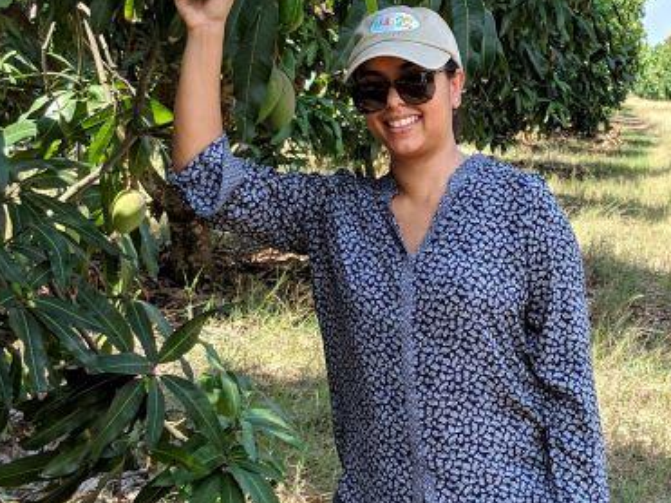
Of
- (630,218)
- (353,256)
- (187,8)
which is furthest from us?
(630,218)

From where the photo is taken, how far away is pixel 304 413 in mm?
4797

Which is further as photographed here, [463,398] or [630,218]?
[630,218]

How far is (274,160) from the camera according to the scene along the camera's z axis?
6.97 m

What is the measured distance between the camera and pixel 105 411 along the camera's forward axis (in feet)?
5.45

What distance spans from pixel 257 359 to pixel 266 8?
421cm

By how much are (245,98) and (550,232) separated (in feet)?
1.72

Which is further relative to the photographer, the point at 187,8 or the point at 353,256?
the point at 353,256

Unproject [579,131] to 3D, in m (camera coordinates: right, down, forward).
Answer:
(5.13, -2.54, 24.01)

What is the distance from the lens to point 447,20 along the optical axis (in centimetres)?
192

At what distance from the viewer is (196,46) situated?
5.17ft

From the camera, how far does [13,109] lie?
356 centimetres

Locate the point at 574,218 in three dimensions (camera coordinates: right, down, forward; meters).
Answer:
(2.31, -0.33, 11.06)

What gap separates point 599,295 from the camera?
733cm

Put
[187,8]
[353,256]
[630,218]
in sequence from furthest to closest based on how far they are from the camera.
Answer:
[630,218] > [353,256] > [187,8]

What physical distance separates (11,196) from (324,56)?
3.60 m

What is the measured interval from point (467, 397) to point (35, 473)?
63cm

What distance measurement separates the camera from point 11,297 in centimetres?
170

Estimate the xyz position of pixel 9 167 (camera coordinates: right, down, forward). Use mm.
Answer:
(-475, -123, 1758)

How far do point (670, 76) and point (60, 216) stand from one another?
164ft

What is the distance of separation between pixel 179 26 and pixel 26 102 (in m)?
1.64

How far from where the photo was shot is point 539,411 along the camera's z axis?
5.90 feet

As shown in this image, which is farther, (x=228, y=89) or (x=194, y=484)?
(x=228, y=89)
